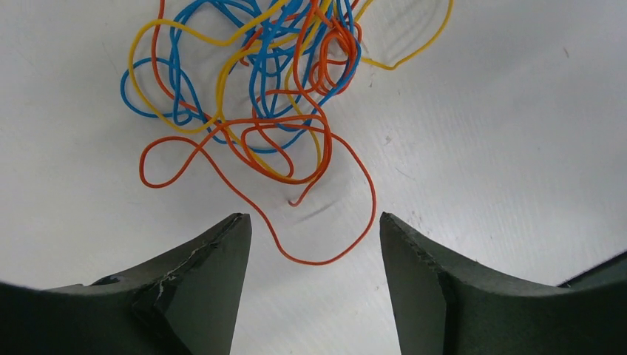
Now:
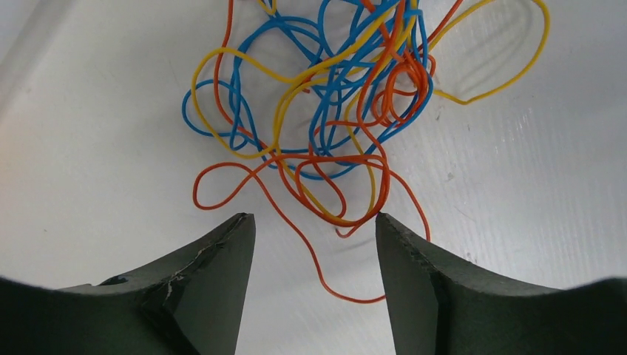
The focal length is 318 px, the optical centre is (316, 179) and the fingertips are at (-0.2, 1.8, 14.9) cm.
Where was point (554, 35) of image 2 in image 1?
[459, 4]
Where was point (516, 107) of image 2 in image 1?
[436, 71]
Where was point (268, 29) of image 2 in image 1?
[201, 3]
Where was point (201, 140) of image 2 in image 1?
[144, 122]
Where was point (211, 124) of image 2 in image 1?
[154, 104]
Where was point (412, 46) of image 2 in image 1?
[339, 14]
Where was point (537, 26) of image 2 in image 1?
out of view
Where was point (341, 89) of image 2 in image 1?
[278, 56]
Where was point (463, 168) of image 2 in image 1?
[398, 131]
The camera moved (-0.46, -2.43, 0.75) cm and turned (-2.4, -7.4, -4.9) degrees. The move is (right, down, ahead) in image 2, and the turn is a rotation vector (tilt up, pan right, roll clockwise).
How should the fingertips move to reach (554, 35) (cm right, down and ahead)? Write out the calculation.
Same point in image 1: (459, 4)
Lens distortion: small
Corrected for the turn = (459, 4) rotated by (2.4, 7.4, 4.9) degrees = (533, -12)
Parallax in y = -12 - 35 = -47 px
Pixels from centre = -12 - 179 = -191 px
Depth = (focal length × move down - pixels from centre × move ahead) / parallax = (318 × (-2.43) - (-191) × 0.75) / (-47) = (-772.74 - (-143.25)) / (-47) = -629.49 / (-47) = 13.4 cm
Right of the camera ≈ 10.3 cm
Down from the camera ≈ -6.2 cm
From the fingertips = (right, down, depth) - fingertips = (10.3, -6.2, 13.4) - (-0.2, 1.8, 14.9) = (10.5, -8.0, -1.5) cm
Between the fingers? no
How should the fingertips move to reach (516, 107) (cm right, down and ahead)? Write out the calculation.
Same point in image 1: (436, 71)
Lens distortion: small
Corrected for the turn = (436, 71) rotated by (2.4, 7.4, 4.9) degrees = (498, 62)
Parallax in y = 62 - 107 = -45 px
Pixels from centre = 62 - 179 = -117 px
Depth = (focal length × move down - pixels from centre × move ahead) / parallax = (318 × (-2.43) - (-117) × 0.75) / (-45) = (-772.74 - (-87.75)) / (-45) = -684.99 / (-45) = 15.2 cm
Right of the camera ≈ 9.7 cm
Down from the camera ≈ -3.5 cm
From the fingertips = (right, down, depth) - fingertips = (9.7, -3.5, 15.2) - (-0.2, 1.8, 14.9) = (9.9, -5.3, 0.3) cm
Between the fingers? no
